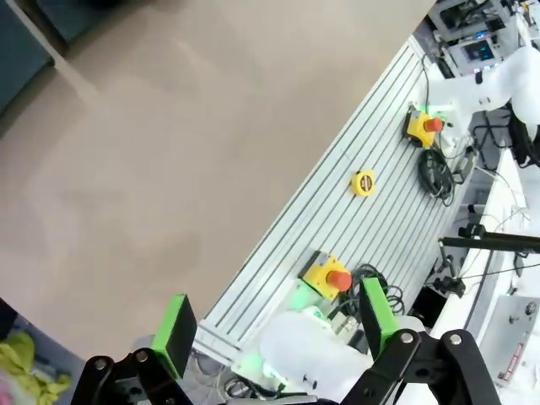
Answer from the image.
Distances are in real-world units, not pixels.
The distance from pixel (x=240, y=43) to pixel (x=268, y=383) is 66.0 centimeters.
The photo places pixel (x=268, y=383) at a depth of 59.5 centimeters.
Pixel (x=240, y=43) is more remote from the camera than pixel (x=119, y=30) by 8.4 centimeters.
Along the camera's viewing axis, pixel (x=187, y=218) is 39.9 centimeters out.
